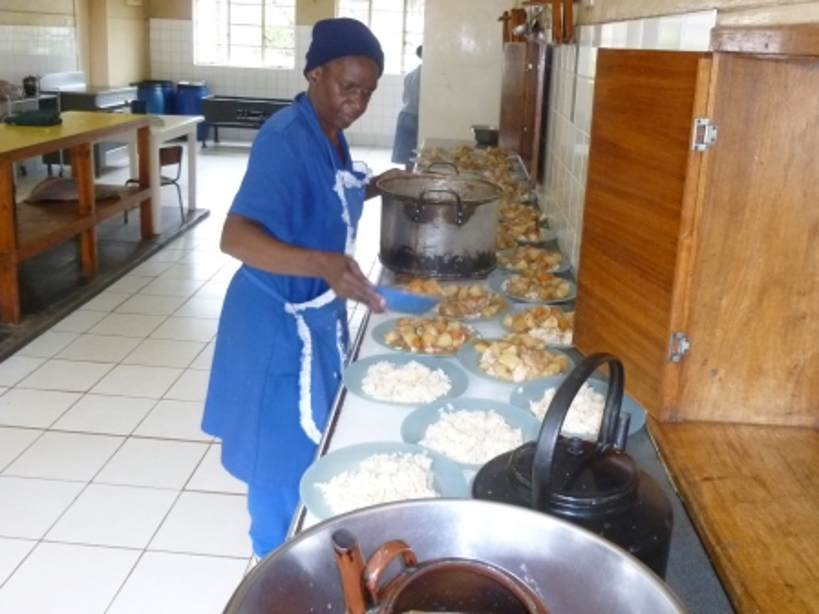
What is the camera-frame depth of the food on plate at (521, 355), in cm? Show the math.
Edge pixels: (481, 370), (564, 354)
Actual size across the view ≈ 18.0 cm
Size in pixels = √((564 − 481)² + (370 − 354)²) = 85 px
Focal length ≈ 820 px
Distance = focal length × actual size ÷ size in pixels = 820 × 18.0 ÷ 85 = 173.6 cm
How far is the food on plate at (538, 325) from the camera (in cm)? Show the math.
Edge pixels: (503, 320), (573, 329)
Actual size across the view ≈ 17.2 cm
Size in pixels = √((573 − 503)² + (329 − 320)²) = 71 px
Distance = focal length × actual size ÷ size in pixels = 820 × 17.2 ÷ 71 = 198.6 cm
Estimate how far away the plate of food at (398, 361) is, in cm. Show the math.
Edge pixels: (343, 379), (467, 379)
Actual size across the view ≈ 25.0 cm
Size in pixels = 467 − 343 = 124 px
Distance = focal length × actual size ÷ size in pixels = 820 × 25.0 ÷ 124 = 165.3 cm
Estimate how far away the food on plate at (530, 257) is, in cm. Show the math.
Edge pixels: (497, 256), (562, 259)
Actual size across the view ≈ 20.1 cm
Size in pixels = √((562 − 497)² + (259 − 256)²) = 65 px
Distance = focal length × actual size ÷ size in pixels = 820 × 20.1 ÷ 65 = 253.6 cm
